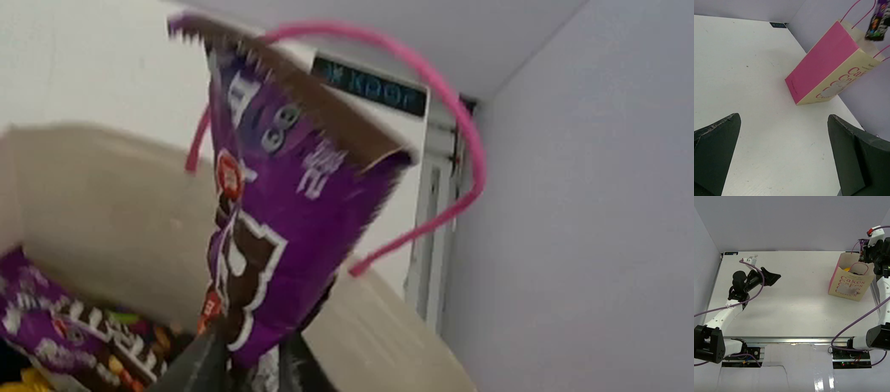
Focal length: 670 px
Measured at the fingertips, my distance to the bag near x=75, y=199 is 15.5cm.
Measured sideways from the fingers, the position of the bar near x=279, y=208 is 0.6cm to the right.
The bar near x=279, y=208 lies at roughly 10.7cm from the camera.
